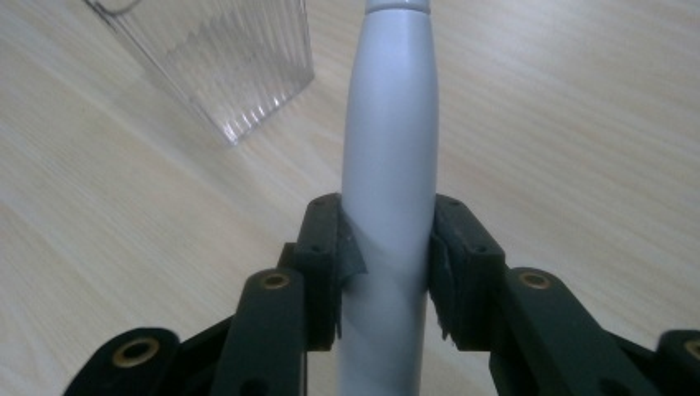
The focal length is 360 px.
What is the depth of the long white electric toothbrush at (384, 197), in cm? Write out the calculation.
True size ≈ 2.3 cm
Opposite edges: (341, 196), (434, 199)
Size in pixels = √((434 - 341)² + (199 - 196)²) = 93 px
Depth = focal length × true size / size in pixels = 360 × 2.3 / 93 = 8.9 cm
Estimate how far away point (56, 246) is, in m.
0.208
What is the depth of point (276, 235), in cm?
20.3
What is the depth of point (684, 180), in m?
0.201
